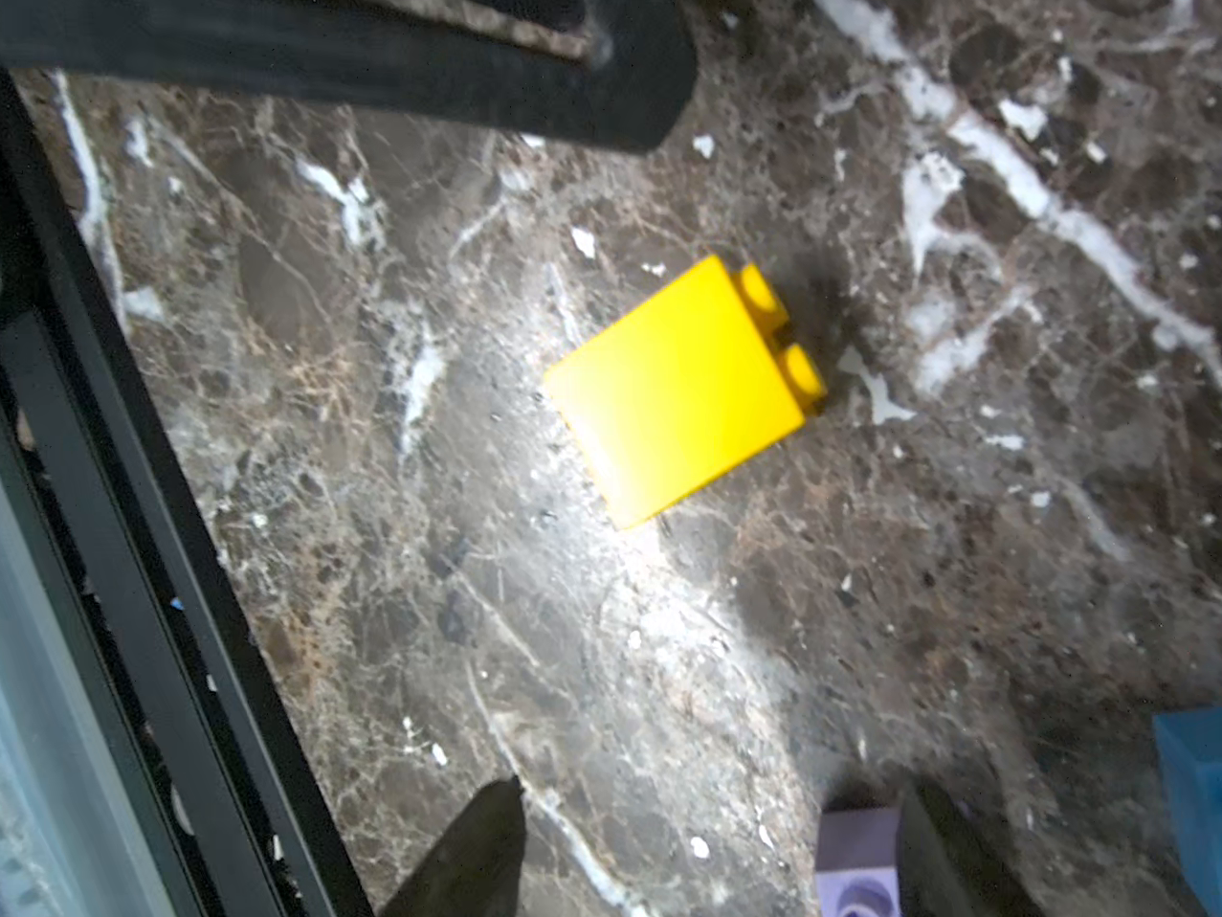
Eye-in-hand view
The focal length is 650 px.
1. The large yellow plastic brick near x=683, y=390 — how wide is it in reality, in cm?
4.3 centimetres or so.
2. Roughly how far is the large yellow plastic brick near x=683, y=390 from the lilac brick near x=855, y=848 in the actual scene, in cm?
It comes to 9.5 centimetres.
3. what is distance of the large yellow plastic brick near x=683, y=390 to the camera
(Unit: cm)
It's about 11.4 centimetres away.
